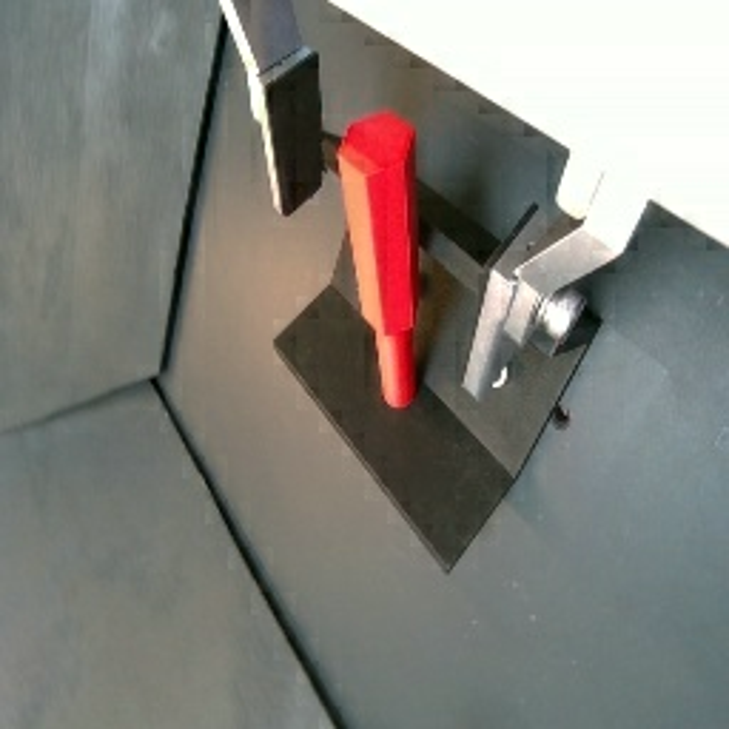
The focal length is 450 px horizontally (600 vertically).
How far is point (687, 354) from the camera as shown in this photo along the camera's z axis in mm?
146

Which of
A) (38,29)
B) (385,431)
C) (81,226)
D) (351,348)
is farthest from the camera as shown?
(81,226)

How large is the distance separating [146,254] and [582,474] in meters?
0.319

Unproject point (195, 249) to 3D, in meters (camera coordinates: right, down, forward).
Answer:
(-0.125, -0.067, 0.342)

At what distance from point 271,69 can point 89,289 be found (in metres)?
0.288

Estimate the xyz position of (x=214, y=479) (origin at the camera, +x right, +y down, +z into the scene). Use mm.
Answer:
(-113, 69, 354)

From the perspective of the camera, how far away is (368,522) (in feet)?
0.811

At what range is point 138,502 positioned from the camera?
0.354 metres

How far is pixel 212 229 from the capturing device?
324 mm

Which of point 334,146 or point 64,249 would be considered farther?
point 64,249

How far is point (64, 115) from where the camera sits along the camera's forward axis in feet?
1.005

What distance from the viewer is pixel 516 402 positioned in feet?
0.587

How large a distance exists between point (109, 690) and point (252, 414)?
0.171 meters

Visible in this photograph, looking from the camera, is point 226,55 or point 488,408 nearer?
point 488,408

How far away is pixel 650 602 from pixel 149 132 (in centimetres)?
34.8

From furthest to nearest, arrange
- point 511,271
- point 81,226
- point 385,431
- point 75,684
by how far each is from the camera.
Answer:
point 81,226, point 75,684, point 385,431, point 511,271

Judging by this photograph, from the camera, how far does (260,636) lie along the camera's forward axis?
11.81 inches

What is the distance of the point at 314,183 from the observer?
6.62 inches

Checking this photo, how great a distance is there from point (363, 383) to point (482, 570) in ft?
0.279

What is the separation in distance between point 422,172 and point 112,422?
1.070ft

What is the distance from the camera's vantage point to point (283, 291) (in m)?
0.278

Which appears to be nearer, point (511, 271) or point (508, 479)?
point (511, 271)

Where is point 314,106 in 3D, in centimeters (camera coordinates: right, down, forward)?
(-1.4, -6.6, 15.1)
